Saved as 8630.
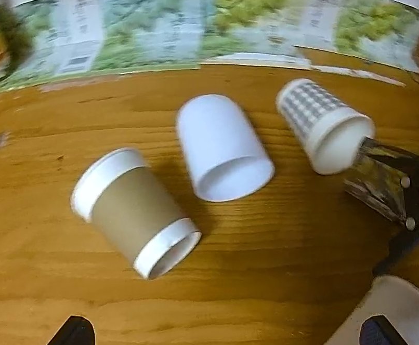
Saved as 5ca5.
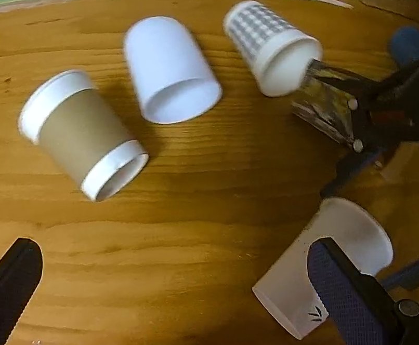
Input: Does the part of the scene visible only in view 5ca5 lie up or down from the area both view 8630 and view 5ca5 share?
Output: Down.
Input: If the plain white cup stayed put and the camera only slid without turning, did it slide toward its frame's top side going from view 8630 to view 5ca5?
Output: No.
